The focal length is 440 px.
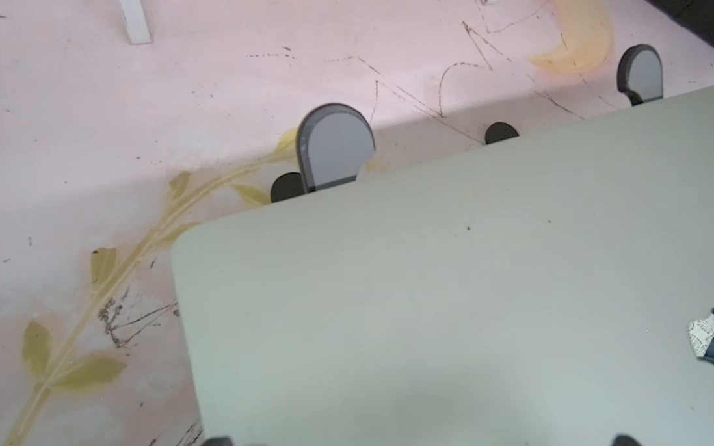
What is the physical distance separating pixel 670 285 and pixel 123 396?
253mm

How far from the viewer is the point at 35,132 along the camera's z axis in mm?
280

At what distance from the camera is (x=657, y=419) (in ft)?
0.397

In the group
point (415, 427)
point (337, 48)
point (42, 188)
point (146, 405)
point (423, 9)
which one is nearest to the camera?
point (415, 427)

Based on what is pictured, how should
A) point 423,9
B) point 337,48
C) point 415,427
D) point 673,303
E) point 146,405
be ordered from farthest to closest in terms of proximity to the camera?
point 423,9
point 337,48
point 146,405
point 673,303
point 415,427

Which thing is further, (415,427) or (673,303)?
(673,303)

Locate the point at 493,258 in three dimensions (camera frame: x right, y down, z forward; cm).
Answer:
(4.8, 1.1, 14.6)

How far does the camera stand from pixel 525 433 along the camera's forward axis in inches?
4.62

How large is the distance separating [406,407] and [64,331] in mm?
202

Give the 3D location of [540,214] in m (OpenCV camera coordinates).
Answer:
(0.070, -0.003, 0.157)

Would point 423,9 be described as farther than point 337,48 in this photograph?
Yes

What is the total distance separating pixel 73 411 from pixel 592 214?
253mm

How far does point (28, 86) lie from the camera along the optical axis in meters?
0.289

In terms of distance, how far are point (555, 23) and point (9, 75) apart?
41.4cm

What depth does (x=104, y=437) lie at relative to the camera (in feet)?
0.761

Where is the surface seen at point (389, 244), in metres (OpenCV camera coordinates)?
(0.012, 0.006, 0.146)

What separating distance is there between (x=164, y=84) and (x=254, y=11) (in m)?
0.086

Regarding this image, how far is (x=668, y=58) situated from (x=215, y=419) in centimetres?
49.4

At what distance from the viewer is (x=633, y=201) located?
164 millimetres

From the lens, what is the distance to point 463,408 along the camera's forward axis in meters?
0.120

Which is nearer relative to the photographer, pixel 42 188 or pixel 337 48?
pixel 42 188

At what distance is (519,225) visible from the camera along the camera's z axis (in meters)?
0.154

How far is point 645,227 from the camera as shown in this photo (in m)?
0.159
